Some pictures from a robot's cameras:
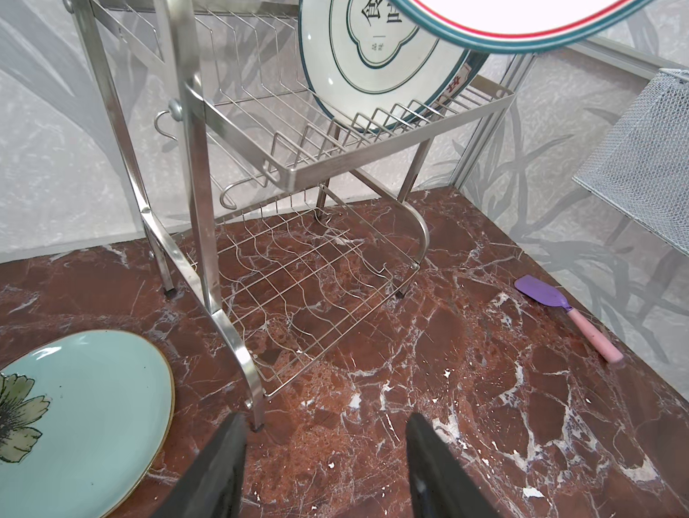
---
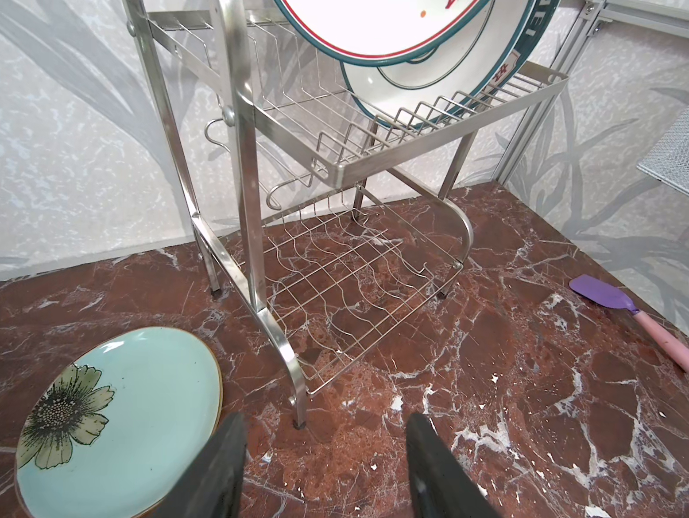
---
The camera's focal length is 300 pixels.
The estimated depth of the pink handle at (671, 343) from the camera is 516 millimeters.
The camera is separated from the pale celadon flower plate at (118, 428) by 325 millimeters.
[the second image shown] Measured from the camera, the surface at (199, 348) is 384 millimeters away.
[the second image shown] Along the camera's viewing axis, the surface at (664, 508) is 373 millimeters out.
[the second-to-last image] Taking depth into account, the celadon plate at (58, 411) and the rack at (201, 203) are 317 millimeters apart.
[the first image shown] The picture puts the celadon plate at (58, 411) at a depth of 312 millimeters.
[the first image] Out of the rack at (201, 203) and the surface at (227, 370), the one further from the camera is the surface at (227, 370).
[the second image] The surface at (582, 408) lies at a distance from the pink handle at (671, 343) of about 224 millimeters.
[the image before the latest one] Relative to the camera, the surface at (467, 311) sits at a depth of 567 millimeters.
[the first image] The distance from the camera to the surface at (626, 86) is 589 millimeters.
